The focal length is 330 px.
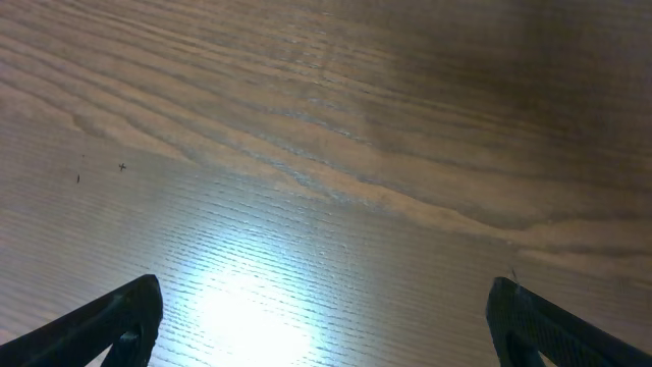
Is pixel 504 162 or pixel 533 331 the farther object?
pixel 504 162

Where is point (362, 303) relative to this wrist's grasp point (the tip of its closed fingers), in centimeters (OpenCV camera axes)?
(2.9, 5.4, 14.8)

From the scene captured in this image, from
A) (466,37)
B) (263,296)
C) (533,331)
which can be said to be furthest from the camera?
(263,296)

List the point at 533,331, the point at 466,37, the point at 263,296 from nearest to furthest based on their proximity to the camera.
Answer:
the point at 533,331 < the point at 466,37 < the point at 263,296

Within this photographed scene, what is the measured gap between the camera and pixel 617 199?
0.733ft

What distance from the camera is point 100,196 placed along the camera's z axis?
25.7cm

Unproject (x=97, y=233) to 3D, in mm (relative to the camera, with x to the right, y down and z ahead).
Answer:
(-179, 41, 259)

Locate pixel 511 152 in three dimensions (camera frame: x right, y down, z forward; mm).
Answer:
(131, -21, 228)

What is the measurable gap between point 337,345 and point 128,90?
250 mm

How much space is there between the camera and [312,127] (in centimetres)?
24.0

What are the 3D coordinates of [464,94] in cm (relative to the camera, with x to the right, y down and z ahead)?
(9.8, -6.1, 22.9)

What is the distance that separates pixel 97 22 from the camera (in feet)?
0.82

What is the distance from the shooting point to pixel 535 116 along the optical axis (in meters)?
0.23

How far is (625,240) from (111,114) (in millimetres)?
382

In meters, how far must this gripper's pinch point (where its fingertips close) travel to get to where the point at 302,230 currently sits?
0.15

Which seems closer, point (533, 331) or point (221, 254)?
point (533, 331)

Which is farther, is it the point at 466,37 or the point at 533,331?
the point at 466,37

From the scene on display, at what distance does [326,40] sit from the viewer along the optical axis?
235 millimetres

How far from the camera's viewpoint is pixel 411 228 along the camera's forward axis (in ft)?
0.78

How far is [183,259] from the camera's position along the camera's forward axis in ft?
0.83

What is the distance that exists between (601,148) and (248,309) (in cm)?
27.6

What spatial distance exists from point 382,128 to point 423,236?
82 mm

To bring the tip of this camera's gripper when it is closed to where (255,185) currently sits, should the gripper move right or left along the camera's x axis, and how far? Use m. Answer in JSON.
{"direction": "left", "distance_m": 0.050}

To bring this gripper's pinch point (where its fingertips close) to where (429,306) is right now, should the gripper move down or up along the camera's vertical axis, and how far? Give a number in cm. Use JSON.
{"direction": "down", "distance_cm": 5.5}

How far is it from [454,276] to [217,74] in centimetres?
22.7

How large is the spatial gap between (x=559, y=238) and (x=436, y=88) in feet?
0.44

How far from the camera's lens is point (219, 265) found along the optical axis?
25.1cm
